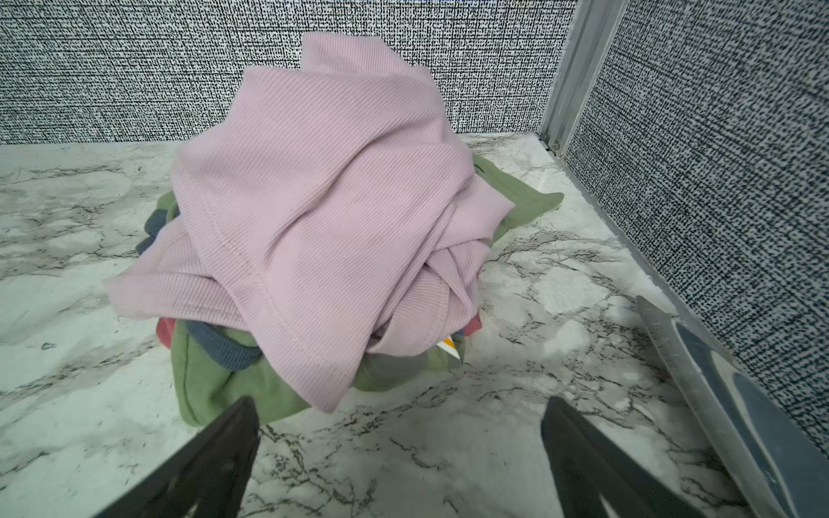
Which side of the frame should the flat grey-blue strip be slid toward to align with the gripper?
left
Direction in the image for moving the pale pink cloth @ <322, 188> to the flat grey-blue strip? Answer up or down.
down
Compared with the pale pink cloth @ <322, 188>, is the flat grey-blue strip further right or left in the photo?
right
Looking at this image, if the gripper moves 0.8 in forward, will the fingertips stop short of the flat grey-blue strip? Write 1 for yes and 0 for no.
1
